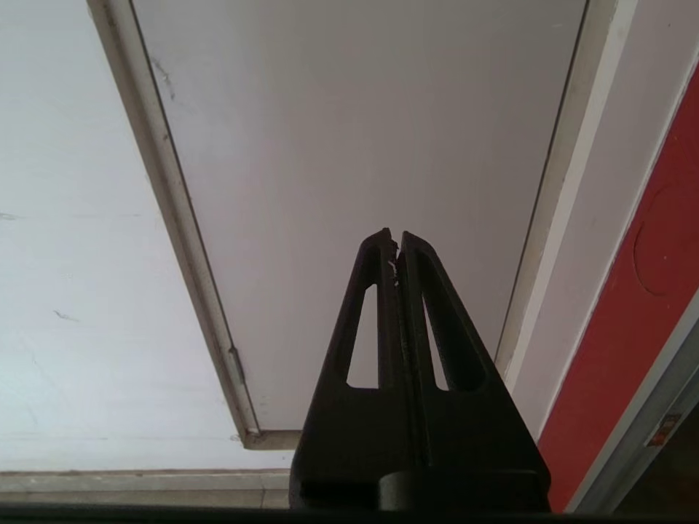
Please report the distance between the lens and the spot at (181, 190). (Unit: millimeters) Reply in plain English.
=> The spot at (181, 190) sits about 687 millimetres away.
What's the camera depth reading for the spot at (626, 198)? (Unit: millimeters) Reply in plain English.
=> Depth: 648 millimetres.
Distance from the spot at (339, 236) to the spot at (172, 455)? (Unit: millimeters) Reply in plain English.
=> Roughly 758 millimetres in a straight line.
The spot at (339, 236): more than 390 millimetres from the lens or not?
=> yes
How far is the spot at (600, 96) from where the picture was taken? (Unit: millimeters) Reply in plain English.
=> 573 millimetres.
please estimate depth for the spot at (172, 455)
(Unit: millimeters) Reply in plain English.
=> Approximately 1132 millimetres.
